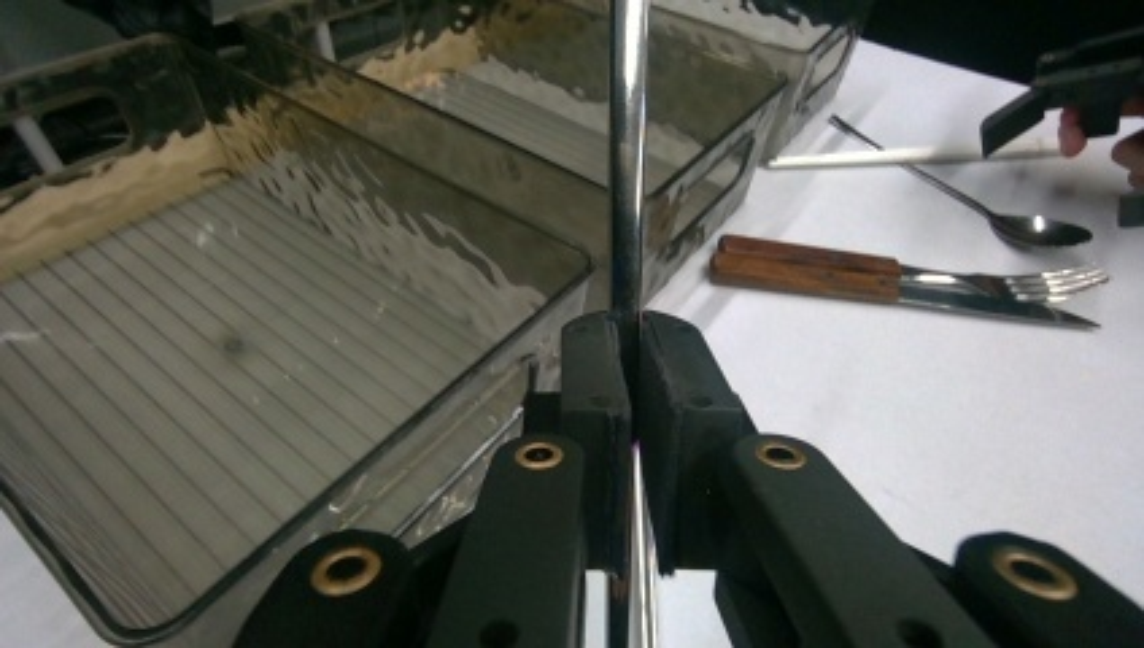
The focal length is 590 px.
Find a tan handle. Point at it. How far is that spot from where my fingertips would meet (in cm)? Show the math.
Where the fingertips would meet: pixel (622, 362), depth ≈ 11.4 cm
Tan handle: pixel (751, 271), depth ≈ 30.0 cm
Ahead = object depth - fingertip depth = 30.0 - 11.4 = 18.6 cm
Right of the fingertips ≈ 8.2 cm
Down from the fingertips ≈ -3.4 cm
Total distance = √(ahead² + right² + down²) = √(18.6² + 8.2² + (-3.4)²) = 20.6 cm
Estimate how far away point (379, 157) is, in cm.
23.7
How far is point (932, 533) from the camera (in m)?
0.222
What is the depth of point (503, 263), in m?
0.228
